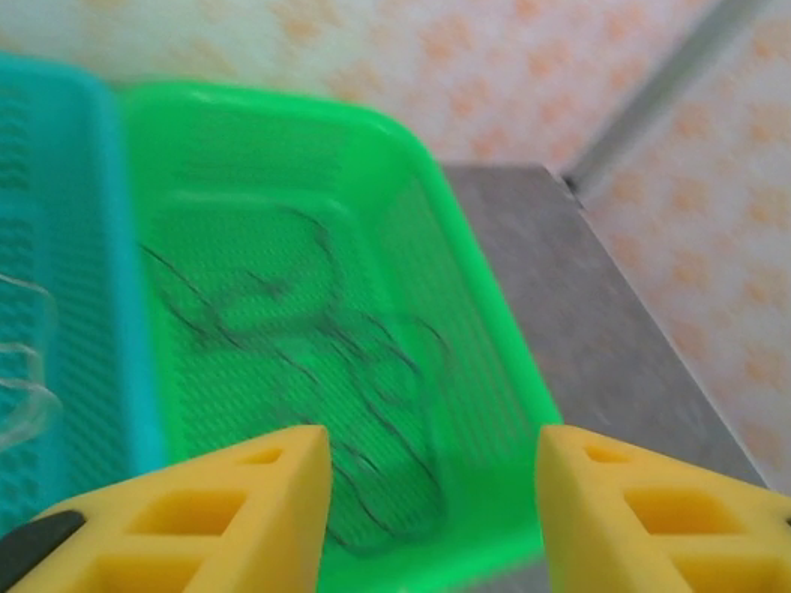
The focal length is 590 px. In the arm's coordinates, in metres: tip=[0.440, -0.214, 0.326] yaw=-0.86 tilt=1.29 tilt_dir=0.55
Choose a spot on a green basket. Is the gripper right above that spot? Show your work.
Green basket: at (323, 291)
Spot straight below the gripper: below the picture
Error right in the picture ~ 0.057 m
Error up in the picture ~ 0.275 m
Picture right, in the arm's axes = (cos(yaw), sin(yaw)) = (cos(-0.86), sin(-0.86)) = (0.652, -0.758)
Picture up, in the arm's axes = (-sin(yaw), cos(yaw)) = (0.758, 0.652)
Move = error right * picture right + error up * picture up = 0.057 * (0.652, -0.758) + 0.275 * (0.758, 0.652) = (0.246, 0.136) m
Target = tip + move = (0.440, -0.214) + (0.246, 0.136) = (0.686, -0.078) m
Length of the move = sqrt(0.246**2 + 0.136**2) = 0.281 m
Lined up (within 0.02 m)? 0.281 >= 0.02, so no
